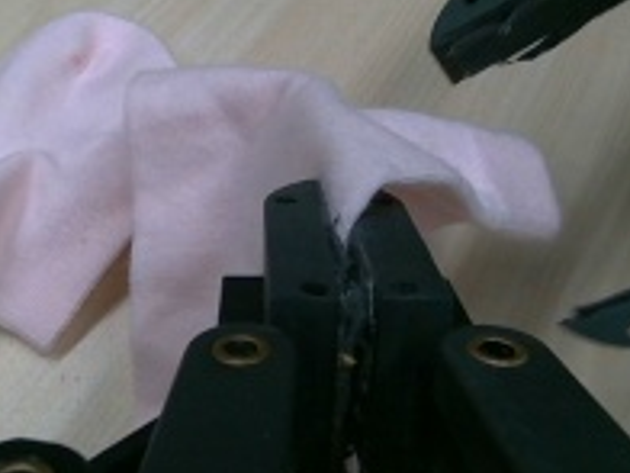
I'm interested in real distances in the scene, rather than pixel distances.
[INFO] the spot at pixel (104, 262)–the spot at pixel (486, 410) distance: 12.6 centimeters
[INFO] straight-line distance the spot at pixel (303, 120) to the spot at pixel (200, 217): 3.9 centimeters
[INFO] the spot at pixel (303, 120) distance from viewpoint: 12.5 centimeters
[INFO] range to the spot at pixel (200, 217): 15.1 centimeters
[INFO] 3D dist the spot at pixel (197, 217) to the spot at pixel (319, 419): 7.8 centimeters
